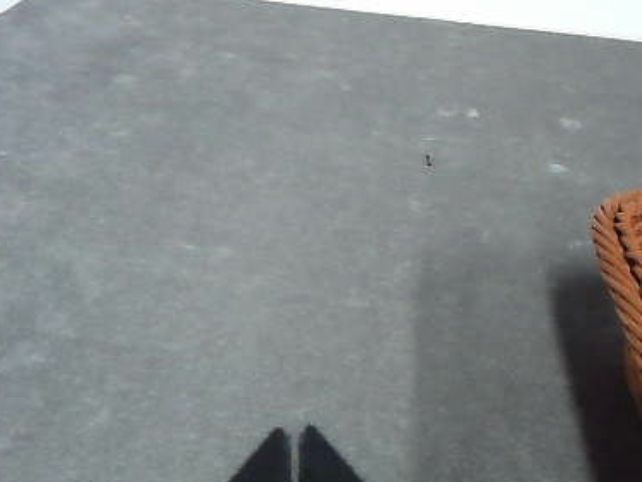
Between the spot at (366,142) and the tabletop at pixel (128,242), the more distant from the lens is the spot at (366,142).
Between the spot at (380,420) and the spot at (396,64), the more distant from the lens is the spot at (396,64).
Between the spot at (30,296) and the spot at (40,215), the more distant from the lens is the spot at (40,215).
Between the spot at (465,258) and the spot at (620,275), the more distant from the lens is the spot at (465,258).
